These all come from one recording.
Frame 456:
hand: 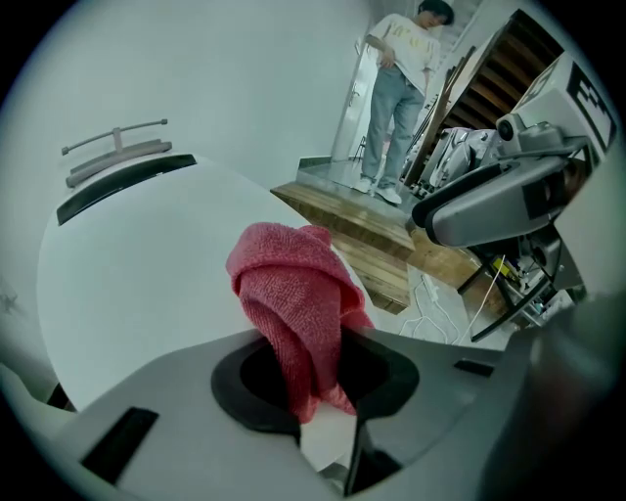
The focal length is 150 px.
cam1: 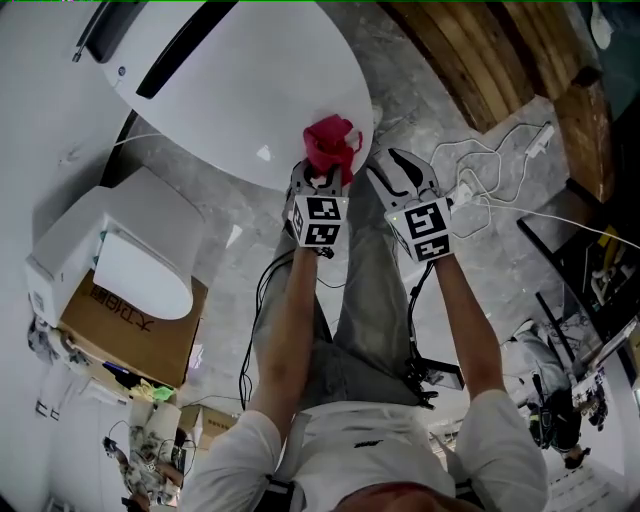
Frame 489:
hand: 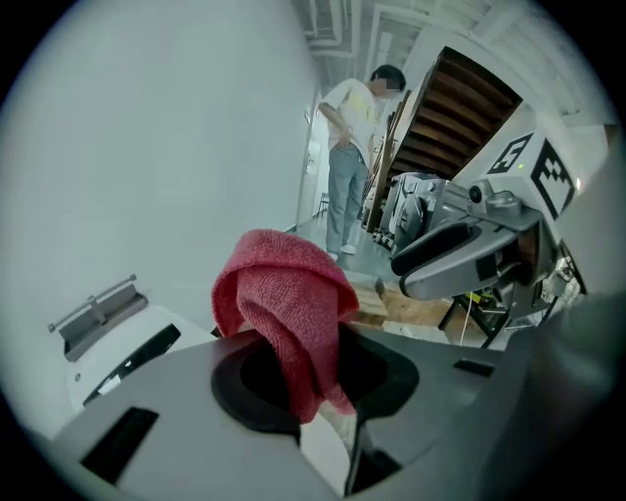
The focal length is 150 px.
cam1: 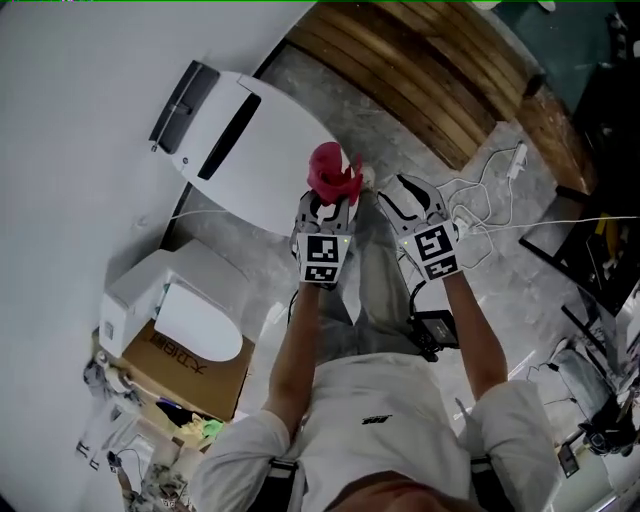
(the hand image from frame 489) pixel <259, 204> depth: 105.5 cm.
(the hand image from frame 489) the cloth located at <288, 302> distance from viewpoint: 6.4 cm.
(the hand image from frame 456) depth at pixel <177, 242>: 13.8 cm.
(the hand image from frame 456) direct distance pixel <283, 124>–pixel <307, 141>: 40.4 cm.
